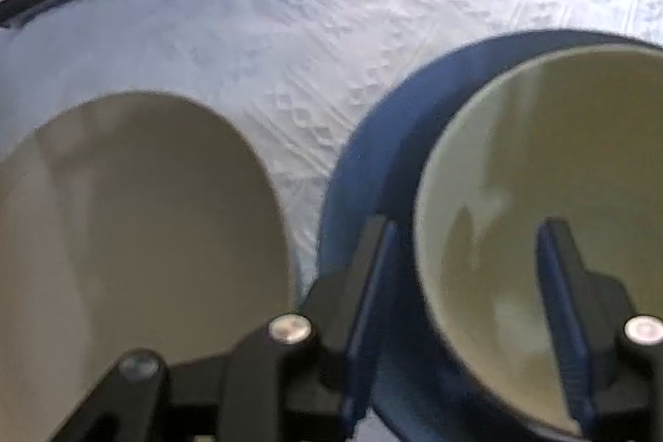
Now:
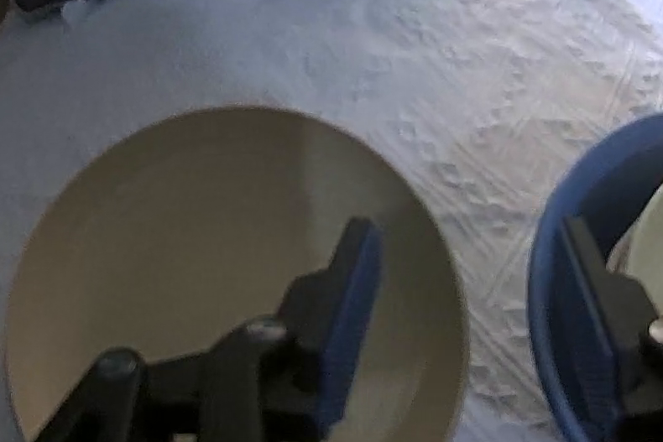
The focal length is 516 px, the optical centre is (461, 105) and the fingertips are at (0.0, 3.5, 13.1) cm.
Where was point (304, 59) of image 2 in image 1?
[192, 49]
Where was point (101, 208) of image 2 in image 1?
[2, 211]
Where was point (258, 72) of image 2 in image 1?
[150, 67]
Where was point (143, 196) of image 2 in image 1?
[41, 192]
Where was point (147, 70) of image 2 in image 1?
[57, 82]
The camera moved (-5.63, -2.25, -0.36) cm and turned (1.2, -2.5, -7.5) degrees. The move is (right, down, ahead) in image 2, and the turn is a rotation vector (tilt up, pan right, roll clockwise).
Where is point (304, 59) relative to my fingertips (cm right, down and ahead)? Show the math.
Same point in image 1: (192, 49)
Lens distortion: too large to triangulate
Depth ≈ 31.1 cm
Right of the camera ≈ -9.8 cm
Down from the camera ≈ -2.9 cm
From the fingertips = (right, down, depth) - fingertips = (-9.8, -2.9, 31.1) - (0.0, 3.5, 13.1) = (-9.8, -6.4, 18.0) cm
If I closed now, would that point be between the fingertips? no
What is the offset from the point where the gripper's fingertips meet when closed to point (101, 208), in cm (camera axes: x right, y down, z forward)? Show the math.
Same point in image 1: (2, 211)
Lens distortion: too large to triangulate
Depth ≈ 19.1 cm
Right of the camera ≈ -16.5 cm
Down from the camera ≈ 4.7 cm
From the fingertips = (right, down, depth) - fingertips = (-16.5, 4.7, 19.1) - (0.0, 3.5, 13.1) = (-16.5, 1.2, 6.0) cm
If I closed now, would that point be between the fingertips? no
